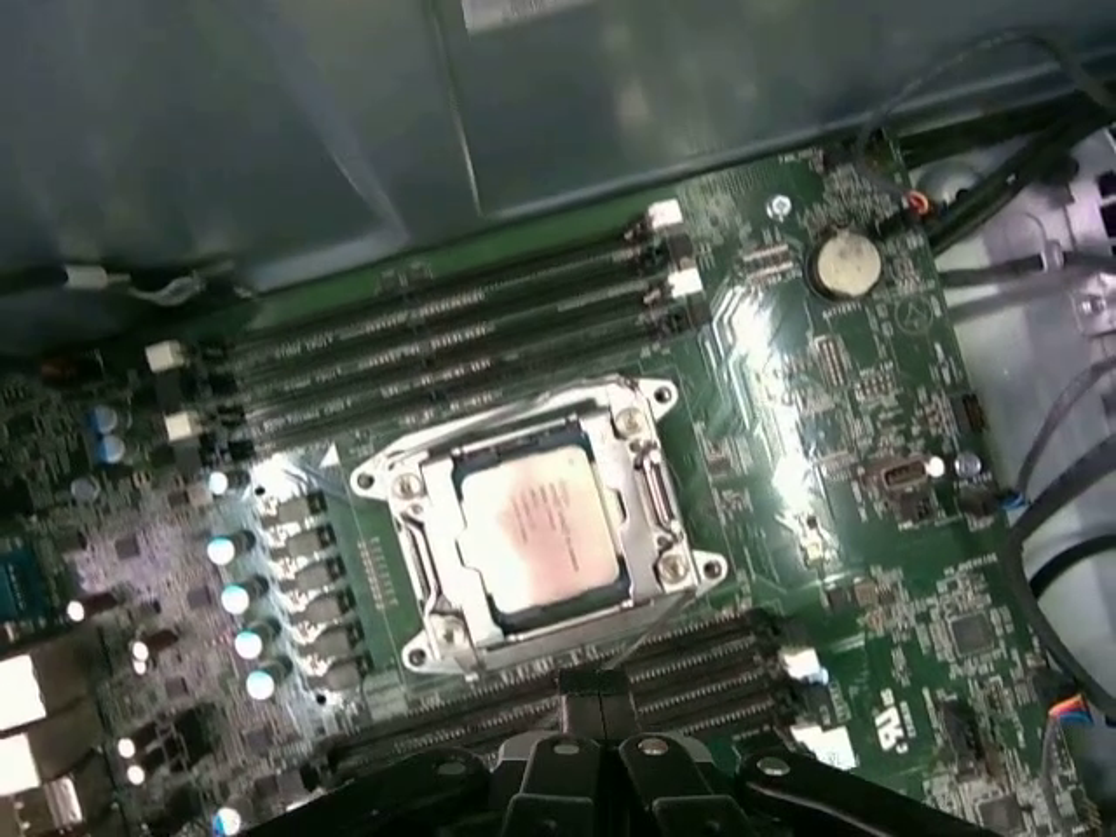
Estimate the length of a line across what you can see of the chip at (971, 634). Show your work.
Physical size ≈ 1.3 cm
Endpoints: (952, 639), (993, 629)
Apparent size = √((993 - 952)² + (639 - 629)²) = 42 px
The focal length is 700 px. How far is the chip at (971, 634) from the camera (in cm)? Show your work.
Distance = focal length · physical size / apparent size = 700 · 1.3 / 42 = 21.7 cm
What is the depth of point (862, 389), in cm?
21.7
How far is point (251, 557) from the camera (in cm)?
20.9
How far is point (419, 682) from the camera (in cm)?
21.0
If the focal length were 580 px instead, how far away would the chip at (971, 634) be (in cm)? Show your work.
Distance = focal length · physical size / apparent size = 580 · 1.3 / 42 = 18.0 cm
